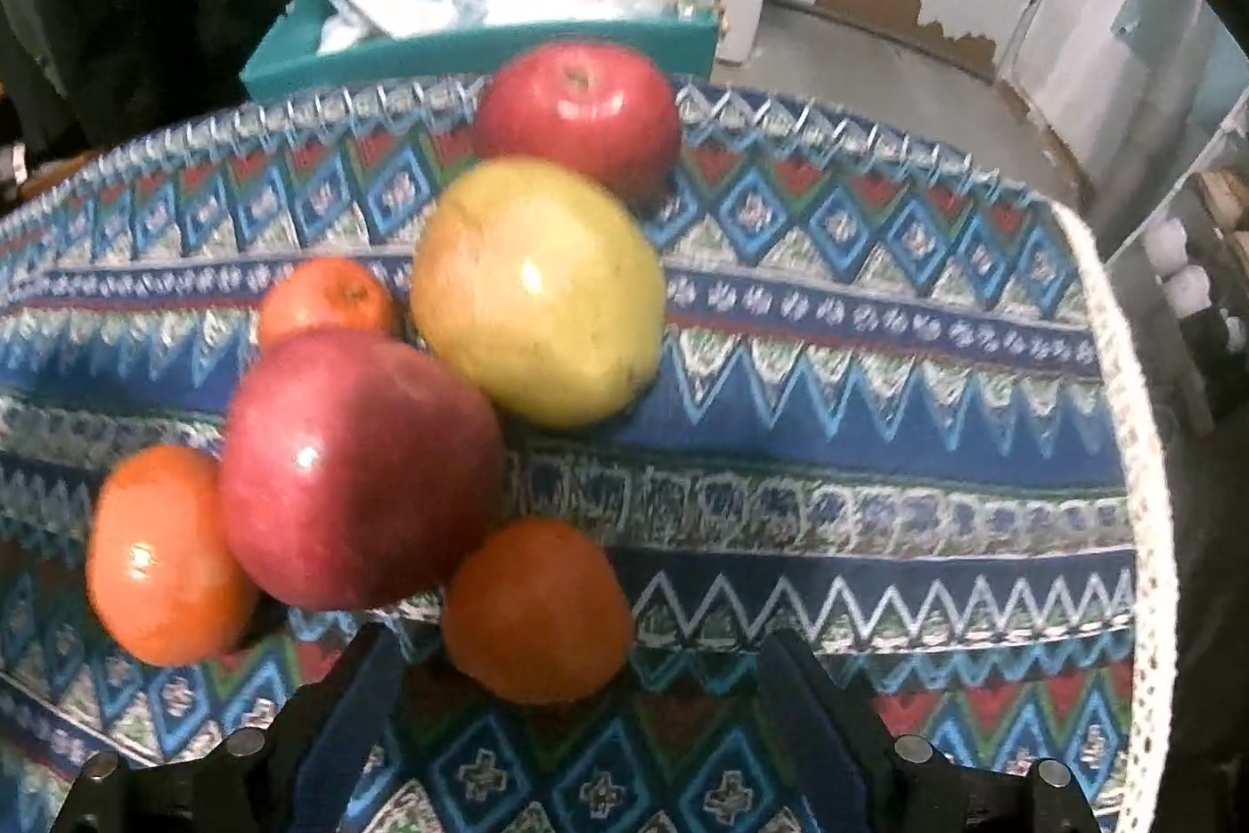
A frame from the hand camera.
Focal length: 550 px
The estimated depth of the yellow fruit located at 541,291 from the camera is 0.124 m.
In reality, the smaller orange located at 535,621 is 0.043 m wide.
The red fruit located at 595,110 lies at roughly 0.138 m from the camera.
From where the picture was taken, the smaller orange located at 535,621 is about 0.116 m away.
